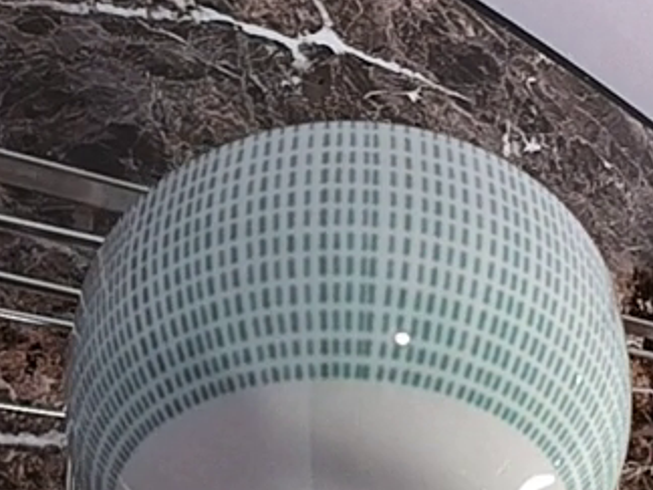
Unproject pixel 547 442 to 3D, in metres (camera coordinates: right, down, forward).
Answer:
(0.031, 0.028, 0.091)

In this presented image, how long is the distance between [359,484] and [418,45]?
0.341 meters

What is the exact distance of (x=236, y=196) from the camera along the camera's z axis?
9.5 centimetres

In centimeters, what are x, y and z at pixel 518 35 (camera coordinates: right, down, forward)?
(14.0, -15.2, 47.5)

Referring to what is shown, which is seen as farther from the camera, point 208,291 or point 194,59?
point 194,59

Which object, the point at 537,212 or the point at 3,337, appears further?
the point at 3,337

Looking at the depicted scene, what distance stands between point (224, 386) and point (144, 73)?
0.719ft

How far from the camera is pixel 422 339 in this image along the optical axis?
0.280ft

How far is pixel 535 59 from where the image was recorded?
18.27 inches

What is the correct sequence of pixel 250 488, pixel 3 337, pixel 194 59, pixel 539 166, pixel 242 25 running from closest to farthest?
pixel 250 488 → pixel 3 337 → pixel 194 59 → pixel 242 25 → pixel 539 166

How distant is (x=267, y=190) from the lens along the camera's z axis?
95mm

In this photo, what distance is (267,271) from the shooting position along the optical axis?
88mm

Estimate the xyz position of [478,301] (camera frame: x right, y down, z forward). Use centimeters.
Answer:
(2.0, 0.7, 8.9)

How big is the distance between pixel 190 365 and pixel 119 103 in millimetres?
203

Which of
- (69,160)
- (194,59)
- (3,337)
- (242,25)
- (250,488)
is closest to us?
(250,488)

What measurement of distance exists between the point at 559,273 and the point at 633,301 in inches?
16.08

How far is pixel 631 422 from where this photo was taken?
42.3 centimetres

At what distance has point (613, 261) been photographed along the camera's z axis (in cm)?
45.6

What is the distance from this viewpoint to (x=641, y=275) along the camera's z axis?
47.7 centimetres

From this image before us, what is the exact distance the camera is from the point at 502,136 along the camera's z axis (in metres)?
0.413

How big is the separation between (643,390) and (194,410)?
0.431m

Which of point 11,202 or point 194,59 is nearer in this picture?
point 11,202
